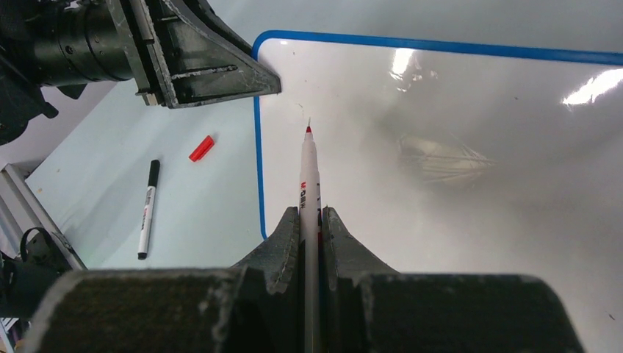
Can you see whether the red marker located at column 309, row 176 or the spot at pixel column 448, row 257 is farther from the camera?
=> the spot at pixel column 448, row 257
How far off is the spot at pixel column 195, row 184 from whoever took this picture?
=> about 16.6 in
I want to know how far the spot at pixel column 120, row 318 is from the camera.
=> about 1.2 in
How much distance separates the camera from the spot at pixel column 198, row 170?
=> about 17.0 in
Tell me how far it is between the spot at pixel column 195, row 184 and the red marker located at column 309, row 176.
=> about 12.4 in
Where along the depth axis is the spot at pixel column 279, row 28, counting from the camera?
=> about 20.0 in
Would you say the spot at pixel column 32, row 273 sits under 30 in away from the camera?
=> yes
